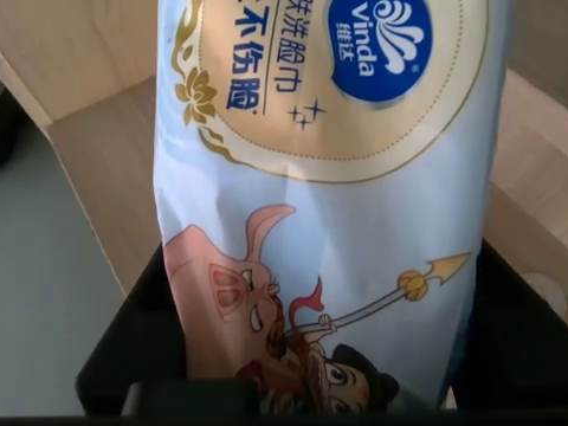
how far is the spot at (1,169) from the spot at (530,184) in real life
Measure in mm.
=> About 1642 millimetres.
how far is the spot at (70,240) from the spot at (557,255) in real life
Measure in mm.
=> About 1315 millimetres.
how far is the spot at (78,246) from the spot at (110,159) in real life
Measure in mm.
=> About 855 millimetres.
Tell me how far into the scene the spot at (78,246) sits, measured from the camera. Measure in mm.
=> About 1258 millimetres.
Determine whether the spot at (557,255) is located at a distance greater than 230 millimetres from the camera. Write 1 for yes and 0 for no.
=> 1
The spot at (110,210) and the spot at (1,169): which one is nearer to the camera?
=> The spot at (110,210).
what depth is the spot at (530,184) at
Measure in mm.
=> About 469 millimetres.
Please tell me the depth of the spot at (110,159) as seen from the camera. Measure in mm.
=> About 544 millimetres.
